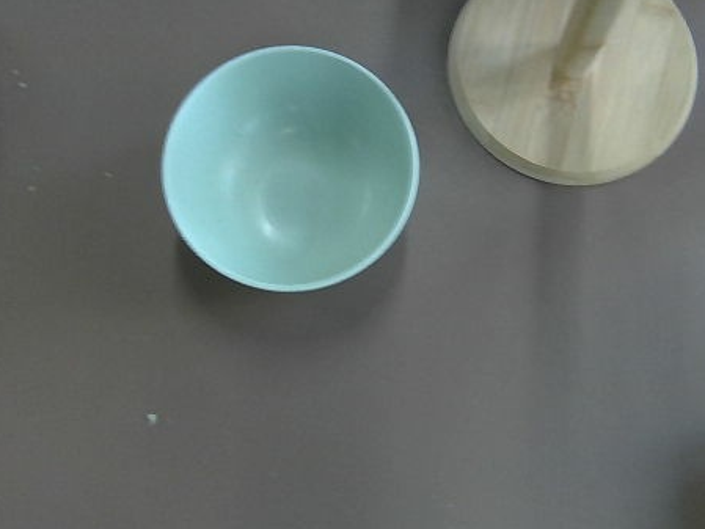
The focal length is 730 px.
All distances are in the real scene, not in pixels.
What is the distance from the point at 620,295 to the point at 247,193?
225 mm

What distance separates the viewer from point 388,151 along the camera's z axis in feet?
1.309

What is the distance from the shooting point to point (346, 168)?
426 mm

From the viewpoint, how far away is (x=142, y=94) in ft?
1.497

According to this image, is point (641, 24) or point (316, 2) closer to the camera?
point (641, 24)

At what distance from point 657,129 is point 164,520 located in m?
0.360

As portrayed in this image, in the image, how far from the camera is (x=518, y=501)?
1.301 feet

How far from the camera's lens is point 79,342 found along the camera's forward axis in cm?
43.1

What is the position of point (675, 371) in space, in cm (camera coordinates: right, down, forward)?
(18.3, 6.1, 40.2)

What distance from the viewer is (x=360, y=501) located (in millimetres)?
403

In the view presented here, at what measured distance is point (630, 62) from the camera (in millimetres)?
426

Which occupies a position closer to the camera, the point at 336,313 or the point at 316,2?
the point at 336,313

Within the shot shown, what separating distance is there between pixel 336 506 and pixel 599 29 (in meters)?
0.293

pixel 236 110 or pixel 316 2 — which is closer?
pixel 236 110

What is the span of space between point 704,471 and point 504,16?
11.36 inches

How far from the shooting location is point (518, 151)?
42.2 cm

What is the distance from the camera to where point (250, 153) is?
1.406 feet

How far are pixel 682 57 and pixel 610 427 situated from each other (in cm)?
22.5

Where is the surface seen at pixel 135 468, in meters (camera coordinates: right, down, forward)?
(-0.121, 0.114, 0.416)

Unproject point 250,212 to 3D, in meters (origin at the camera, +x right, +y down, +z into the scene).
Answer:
(-0.059, -0.030, 0.426)

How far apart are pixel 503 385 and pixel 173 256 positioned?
20.6 cm
